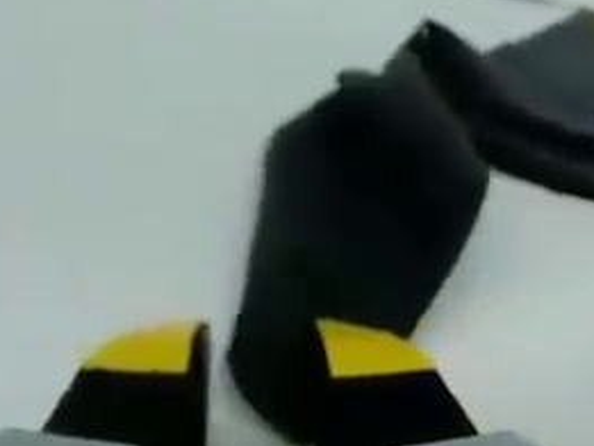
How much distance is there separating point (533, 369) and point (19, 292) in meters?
0.158

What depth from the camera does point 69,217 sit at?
0.481 ft

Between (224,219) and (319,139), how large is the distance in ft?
0.133

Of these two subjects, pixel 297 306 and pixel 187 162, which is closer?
pixel 297 306

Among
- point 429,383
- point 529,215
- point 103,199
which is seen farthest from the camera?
point 529,215

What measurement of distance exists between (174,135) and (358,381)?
12.4cm

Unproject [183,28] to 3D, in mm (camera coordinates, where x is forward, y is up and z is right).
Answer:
(230, 99, -58)

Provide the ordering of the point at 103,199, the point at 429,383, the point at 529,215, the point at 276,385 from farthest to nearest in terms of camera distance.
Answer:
the point at 529,215
the point at 103,199
the point at 276,385
the point at 429,383

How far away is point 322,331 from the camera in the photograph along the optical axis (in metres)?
0.112

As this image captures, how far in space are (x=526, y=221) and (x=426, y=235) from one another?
0.069 meters

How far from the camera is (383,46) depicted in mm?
250

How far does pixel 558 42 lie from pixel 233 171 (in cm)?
26.6

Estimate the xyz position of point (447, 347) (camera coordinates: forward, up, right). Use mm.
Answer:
(141, -39, 46)

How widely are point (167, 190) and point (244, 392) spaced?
76mm

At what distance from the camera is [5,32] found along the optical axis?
0.674ft

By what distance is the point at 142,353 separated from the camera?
99 mm

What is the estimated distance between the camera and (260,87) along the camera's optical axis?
0.682 ft

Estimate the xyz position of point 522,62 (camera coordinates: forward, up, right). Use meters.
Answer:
(0.260, 0.090, 0.139)

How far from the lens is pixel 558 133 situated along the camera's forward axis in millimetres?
195

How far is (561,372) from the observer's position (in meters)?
0.138

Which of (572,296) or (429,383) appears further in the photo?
(572,296)

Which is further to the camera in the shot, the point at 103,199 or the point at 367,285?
the point at 103,199

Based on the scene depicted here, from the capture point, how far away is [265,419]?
0.118 meters
